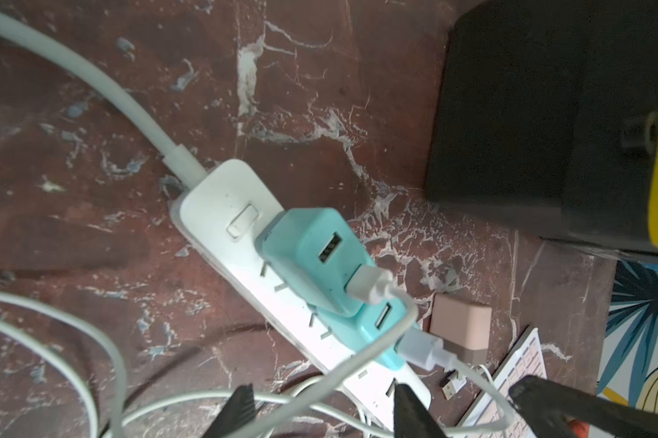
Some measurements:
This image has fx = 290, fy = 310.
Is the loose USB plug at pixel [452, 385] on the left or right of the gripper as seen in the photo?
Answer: Right
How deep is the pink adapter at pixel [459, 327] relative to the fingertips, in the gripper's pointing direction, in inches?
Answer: About 4.4 in
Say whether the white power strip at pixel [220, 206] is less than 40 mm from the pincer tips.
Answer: No
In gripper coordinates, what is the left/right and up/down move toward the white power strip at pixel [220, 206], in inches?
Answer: 1.8 in to the left, 1.4 in up
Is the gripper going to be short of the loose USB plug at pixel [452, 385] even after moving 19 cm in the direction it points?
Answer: No
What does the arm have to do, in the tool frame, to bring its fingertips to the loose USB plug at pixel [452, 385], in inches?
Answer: 4.8 in to the right, 6.2 in down, 4.8 in forward
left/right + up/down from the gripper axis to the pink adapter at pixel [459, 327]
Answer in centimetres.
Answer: 10.9 cm to the right, 8.1 cm down
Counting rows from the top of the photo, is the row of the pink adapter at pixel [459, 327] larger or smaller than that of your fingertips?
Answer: Smaller
